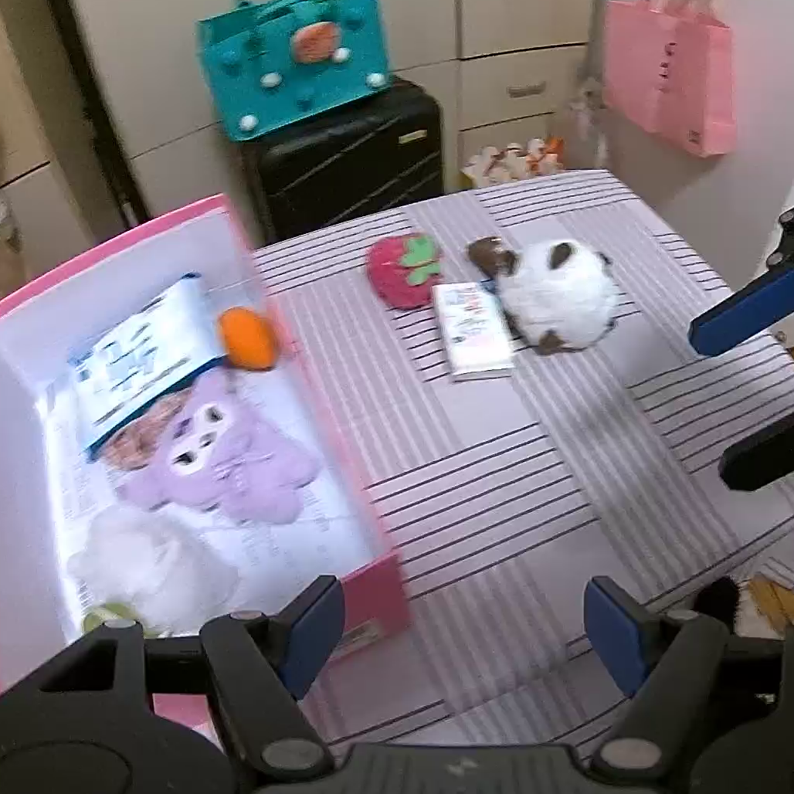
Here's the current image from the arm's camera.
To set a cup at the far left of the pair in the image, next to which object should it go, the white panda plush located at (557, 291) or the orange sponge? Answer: the orange sponge
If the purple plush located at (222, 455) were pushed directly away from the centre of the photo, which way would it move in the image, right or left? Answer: left
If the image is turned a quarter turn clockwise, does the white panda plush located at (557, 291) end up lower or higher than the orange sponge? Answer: lower
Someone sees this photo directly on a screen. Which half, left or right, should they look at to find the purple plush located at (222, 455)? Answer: left
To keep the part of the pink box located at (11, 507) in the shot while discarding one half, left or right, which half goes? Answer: right
